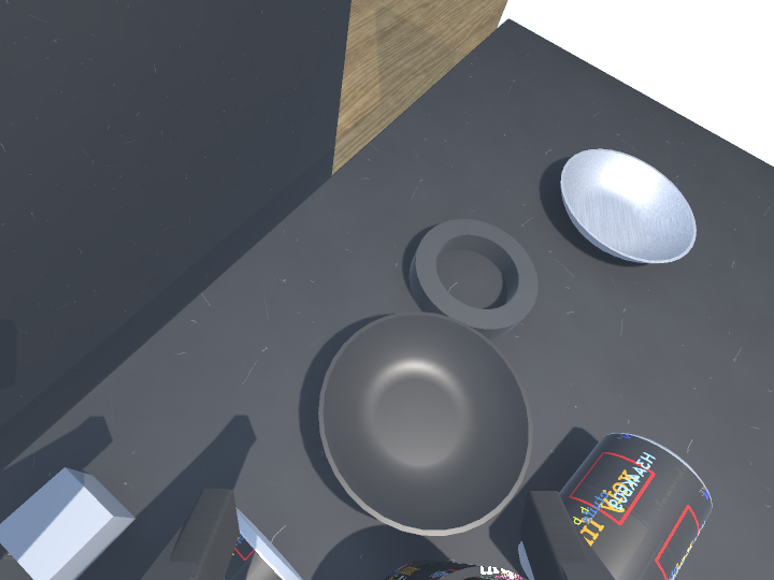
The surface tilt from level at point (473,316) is 0 deg.
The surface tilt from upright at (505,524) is 90 deg.
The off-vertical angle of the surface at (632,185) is 49 deg.
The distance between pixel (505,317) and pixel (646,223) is 239mm.
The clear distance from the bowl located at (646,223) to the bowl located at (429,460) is 165mm.
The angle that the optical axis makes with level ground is 59 deg.
